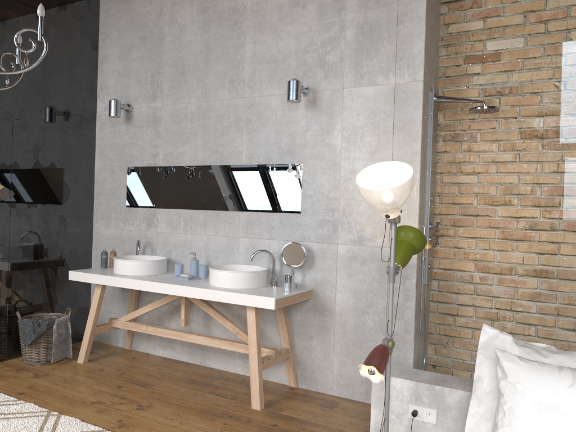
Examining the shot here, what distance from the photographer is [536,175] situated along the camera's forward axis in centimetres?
244

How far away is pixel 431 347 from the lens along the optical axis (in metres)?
2.67

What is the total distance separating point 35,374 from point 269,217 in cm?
218

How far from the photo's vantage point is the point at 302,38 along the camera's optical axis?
3778mm

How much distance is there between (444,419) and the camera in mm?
2437

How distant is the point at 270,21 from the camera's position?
392cm

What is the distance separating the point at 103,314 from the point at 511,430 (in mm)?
3906

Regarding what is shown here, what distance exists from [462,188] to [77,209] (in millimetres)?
3593

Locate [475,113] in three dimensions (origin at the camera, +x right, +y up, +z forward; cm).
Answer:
(97, 53, 258)

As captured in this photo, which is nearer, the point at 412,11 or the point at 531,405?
the point at 531,405

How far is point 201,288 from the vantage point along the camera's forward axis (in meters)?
3.51

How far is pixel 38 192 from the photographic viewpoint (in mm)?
4367

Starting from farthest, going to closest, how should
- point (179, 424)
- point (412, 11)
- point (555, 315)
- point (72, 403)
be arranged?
point (72, 403)
point (179, 424)
point (412, 11)
point (555, 315)

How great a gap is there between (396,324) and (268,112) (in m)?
1.97

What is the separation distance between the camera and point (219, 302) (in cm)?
413

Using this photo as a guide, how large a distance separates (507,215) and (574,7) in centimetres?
103

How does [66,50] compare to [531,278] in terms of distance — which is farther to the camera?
[66,50]

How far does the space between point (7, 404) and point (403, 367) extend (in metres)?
2.54

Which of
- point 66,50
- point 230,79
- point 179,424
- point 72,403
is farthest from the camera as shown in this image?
point 66,50

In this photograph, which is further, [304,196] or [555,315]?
[304,196]

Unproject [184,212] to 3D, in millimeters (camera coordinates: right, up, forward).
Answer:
(-900, 27, 4325)

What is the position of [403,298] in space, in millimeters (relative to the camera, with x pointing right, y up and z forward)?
(634, -457, 2750)

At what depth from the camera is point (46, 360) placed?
4157 millimetres
